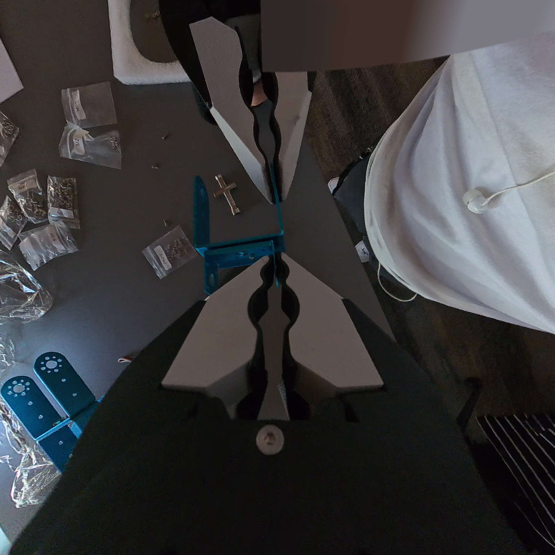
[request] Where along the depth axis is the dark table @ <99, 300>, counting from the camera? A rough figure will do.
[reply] That's 0.31 meters.
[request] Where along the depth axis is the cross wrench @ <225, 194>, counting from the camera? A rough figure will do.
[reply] That's 0.25 meters.
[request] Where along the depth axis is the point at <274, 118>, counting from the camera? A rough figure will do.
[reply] That's 0.14 meters.
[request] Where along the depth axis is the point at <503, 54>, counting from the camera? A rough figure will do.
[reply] That's 0.14 meters.
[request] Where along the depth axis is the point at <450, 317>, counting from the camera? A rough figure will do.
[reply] That's 1.28 meters.
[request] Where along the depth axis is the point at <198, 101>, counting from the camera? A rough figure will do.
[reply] That's 0.16 meters.
